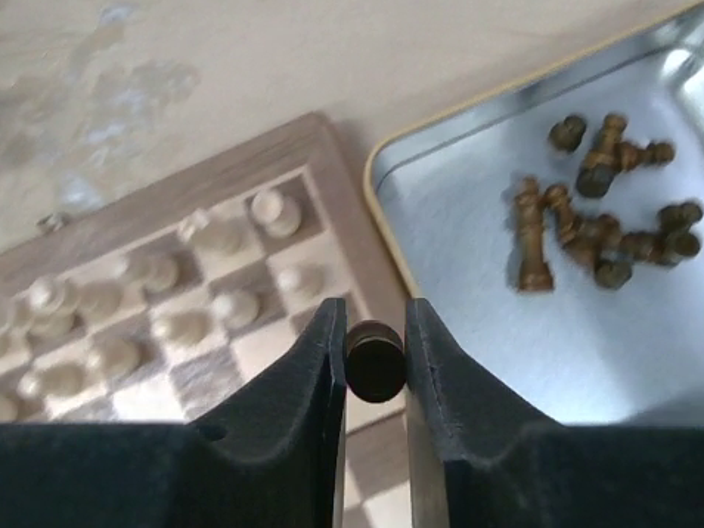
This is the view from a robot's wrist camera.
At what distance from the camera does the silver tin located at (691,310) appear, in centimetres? 29.1 cm
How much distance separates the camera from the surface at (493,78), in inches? 12.5 in
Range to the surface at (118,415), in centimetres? 30.0 cm
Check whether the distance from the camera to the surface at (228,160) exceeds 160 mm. Yes
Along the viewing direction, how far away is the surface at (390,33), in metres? 0.329 m
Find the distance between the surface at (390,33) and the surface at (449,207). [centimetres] 9.8 cm
